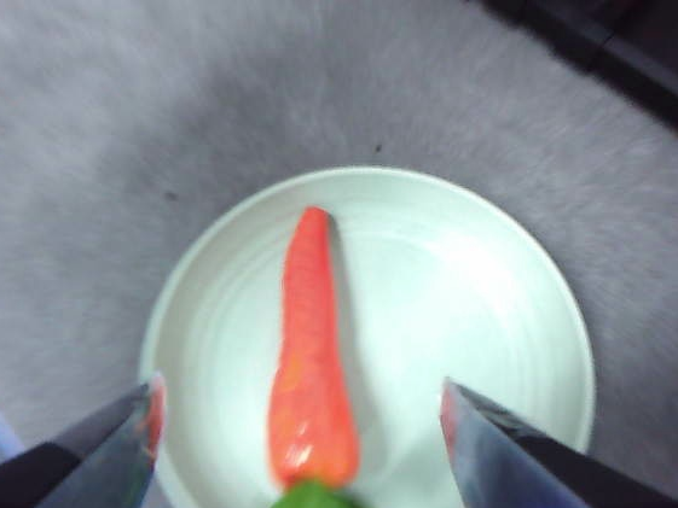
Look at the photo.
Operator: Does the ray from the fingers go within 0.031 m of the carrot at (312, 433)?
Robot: No
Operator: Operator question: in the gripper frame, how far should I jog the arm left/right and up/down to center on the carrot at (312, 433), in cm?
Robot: Right 0.4 cm; down 6.5 cm
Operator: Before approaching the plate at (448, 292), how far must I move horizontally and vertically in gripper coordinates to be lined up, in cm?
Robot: Right 7.2 cm; down 2.8 cm
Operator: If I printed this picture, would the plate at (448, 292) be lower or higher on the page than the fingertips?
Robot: Higher
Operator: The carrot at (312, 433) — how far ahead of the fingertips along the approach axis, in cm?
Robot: Roughly 7.2 cm
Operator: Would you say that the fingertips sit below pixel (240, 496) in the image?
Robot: No
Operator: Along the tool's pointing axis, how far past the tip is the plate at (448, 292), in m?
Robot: Roughly 0.136 m
